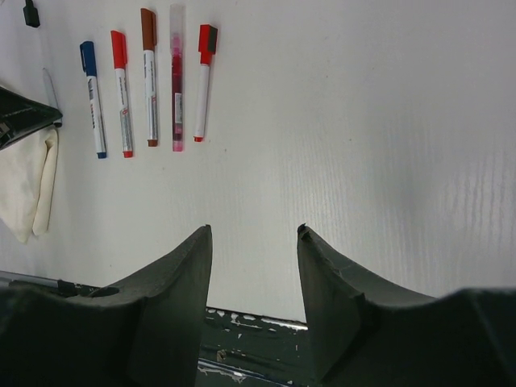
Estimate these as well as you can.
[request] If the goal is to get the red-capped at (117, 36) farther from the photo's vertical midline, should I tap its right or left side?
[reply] Right
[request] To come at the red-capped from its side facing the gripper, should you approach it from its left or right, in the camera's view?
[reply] Right
